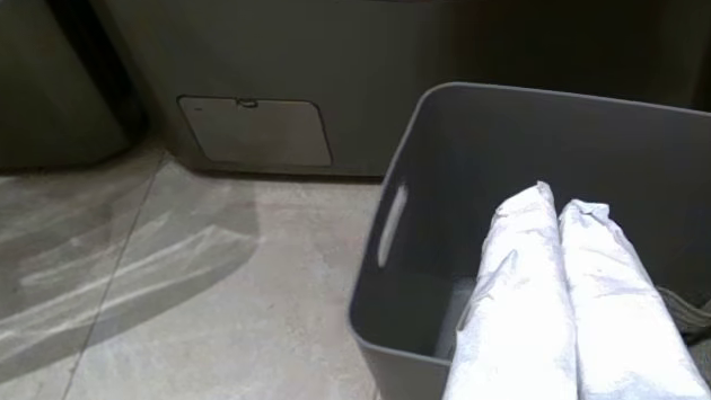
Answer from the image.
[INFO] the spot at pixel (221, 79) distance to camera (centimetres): 84
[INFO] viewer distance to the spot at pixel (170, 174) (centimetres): 101
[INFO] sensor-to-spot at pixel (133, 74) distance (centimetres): 88
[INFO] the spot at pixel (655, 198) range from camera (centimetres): 64
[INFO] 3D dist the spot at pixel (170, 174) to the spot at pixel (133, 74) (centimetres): 17
